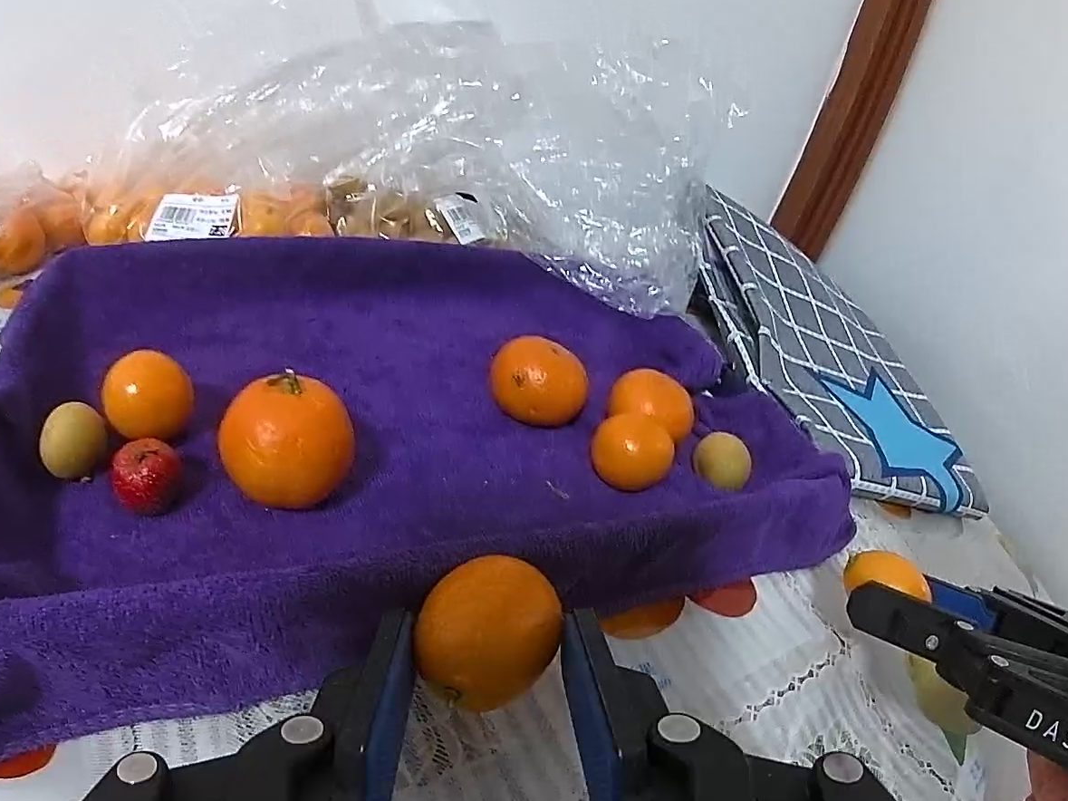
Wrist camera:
Operator: Does the orange located at (486, 630) measure narrower than 2 cm? Format: JSON
Robot: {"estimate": false}
Operator: What vertical direction in the picture is the orange located at (486, 630) from the purple towel located at (351, 325), up or down? Format: JSON
Robot: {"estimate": "down"}
Operator: The purple towel located at (351, 325) is staying where it is; to get the orange located at (486, 630) there, must it go farther from the camera or closer to it? Format: JSON
Robot: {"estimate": "farther"}
